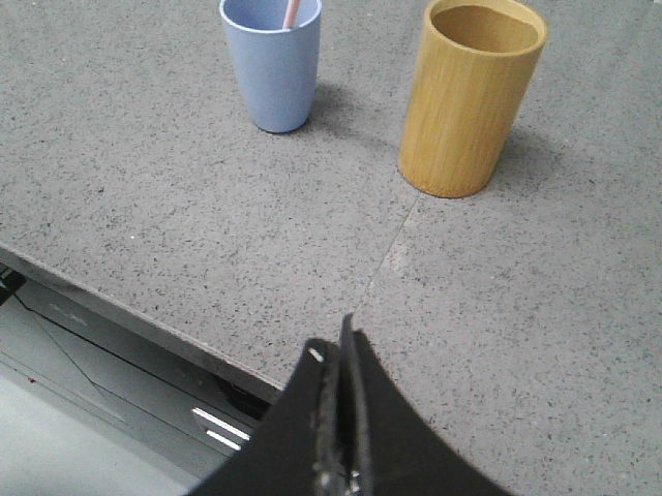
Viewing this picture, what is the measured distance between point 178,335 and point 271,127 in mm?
207

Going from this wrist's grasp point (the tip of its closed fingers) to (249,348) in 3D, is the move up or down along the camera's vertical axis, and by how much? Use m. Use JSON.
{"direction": "down", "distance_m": 0.041}

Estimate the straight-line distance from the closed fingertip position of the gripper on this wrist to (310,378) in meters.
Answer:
0.025

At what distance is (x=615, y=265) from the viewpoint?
377 mm

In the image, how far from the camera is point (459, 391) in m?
0.315

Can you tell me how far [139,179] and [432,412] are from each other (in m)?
0.292

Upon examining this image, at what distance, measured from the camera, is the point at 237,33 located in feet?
1.243

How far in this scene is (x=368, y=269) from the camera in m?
0.371

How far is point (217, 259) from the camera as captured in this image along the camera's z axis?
14.70 inches

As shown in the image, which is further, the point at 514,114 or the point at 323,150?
the point at 323,150

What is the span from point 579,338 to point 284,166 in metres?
0.258

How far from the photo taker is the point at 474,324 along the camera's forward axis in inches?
13.55

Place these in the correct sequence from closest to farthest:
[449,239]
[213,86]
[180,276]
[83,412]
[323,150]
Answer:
[180,276] → [449,239] → [323,150] → [213,86] → [83,412]

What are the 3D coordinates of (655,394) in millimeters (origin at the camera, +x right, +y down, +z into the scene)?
(202, 97, 316)

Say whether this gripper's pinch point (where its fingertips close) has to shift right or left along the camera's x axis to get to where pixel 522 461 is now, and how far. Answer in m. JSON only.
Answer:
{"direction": "right", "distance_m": 0.107}

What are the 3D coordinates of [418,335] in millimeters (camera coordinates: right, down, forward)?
(60, 66, 339)

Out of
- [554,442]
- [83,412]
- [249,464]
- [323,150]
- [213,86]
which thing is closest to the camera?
[249,464]

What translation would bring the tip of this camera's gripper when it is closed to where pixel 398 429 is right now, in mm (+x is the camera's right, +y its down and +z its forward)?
(8, -3, -40)

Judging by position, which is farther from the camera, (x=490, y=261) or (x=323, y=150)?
(x=323, y=150)

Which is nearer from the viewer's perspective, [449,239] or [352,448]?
[352,448]

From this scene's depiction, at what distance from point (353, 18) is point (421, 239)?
32.8 centimetres

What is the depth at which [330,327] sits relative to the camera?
34.1 cm

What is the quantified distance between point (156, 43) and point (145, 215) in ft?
0.810

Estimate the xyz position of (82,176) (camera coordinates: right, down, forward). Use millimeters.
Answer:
(-203, -50, 425)

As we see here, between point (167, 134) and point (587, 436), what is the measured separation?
1.296 ft

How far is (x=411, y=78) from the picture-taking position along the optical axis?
521mm

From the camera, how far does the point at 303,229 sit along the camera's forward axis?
1.290 ft
